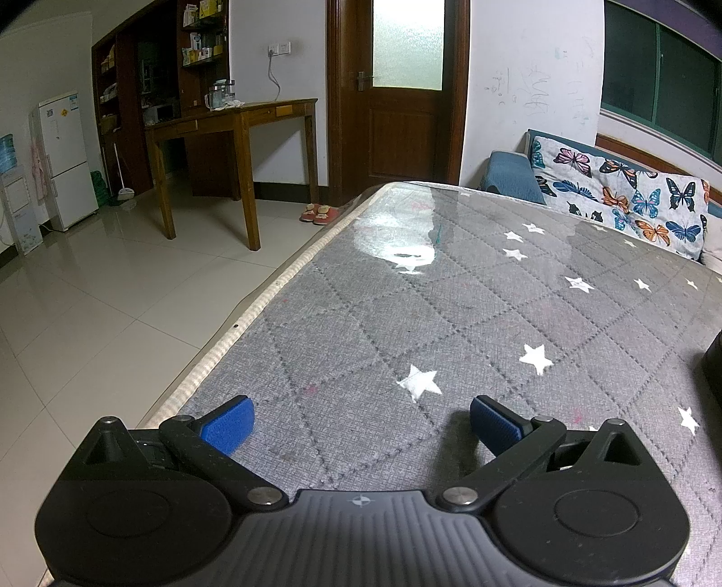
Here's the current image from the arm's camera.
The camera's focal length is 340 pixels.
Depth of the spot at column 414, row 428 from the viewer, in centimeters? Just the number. 15.5
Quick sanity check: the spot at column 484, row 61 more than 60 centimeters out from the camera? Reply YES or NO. YES
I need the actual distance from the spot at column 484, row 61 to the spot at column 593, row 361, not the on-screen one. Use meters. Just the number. 1.948
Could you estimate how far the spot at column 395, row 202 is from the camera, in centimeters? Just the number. 40.6
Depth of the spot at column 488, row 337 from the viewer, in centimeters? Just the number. 20.6
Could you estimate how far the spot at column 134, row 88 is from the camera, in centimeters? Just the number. 230.6
